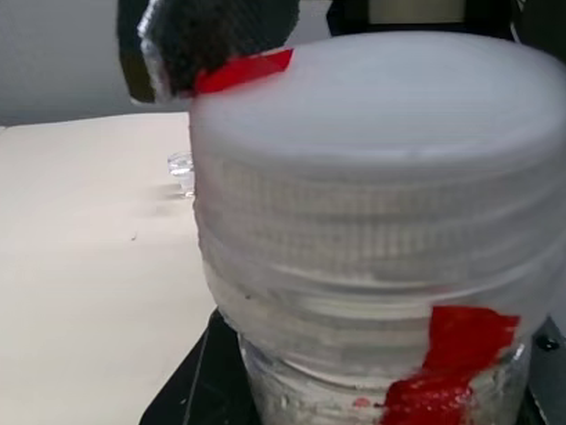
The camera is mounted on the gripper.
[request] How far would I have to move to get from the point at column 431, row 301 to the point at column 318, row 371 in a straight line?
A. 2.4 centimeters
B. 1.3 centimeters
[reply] B. 1.3 centimeters
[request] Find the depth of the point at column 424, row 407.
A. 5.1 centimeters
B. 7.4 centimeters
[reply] A. 5.1 centimeters
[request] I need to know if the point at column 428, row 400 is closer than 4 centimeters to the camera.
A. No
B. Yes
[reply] A. No
